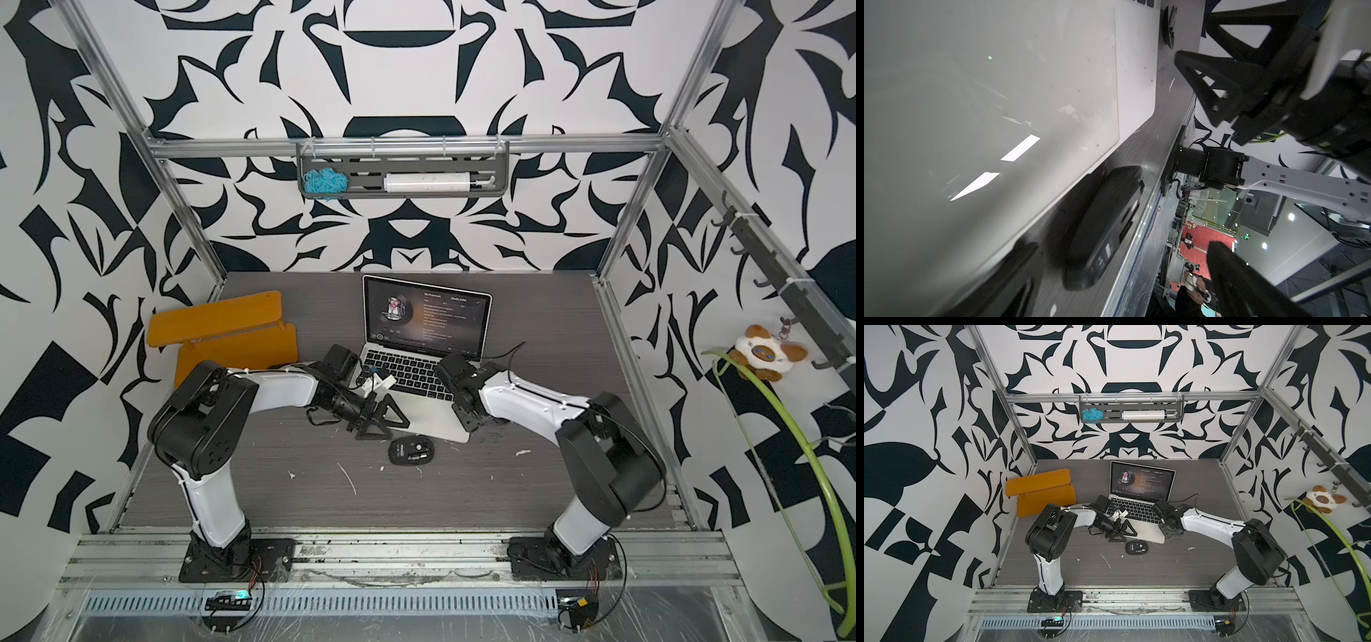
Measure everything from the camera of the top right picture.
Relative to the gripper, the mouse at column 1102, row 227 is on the left.
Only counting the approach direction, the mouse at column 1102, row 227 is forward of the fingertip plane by 2 cm.
